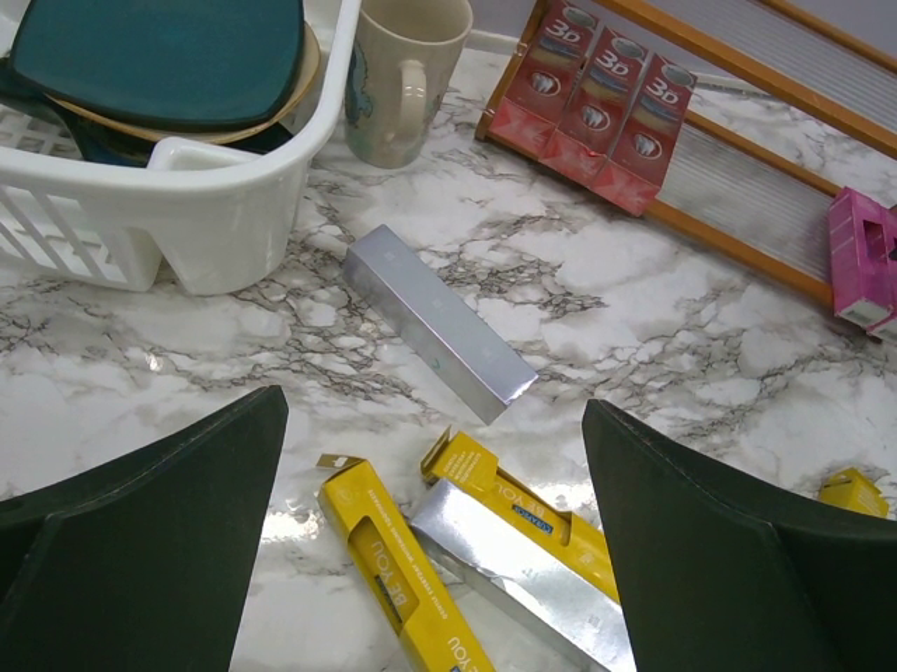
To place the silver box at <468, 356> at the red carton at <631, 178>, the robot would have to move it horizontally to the right in the image.
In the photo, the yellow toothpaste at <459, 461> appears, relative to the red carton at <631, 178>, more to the left.
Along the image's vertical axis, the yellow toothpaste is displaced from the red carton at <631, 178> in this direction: down.
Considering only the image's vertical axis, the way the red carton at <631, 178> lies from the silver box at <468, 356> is up.
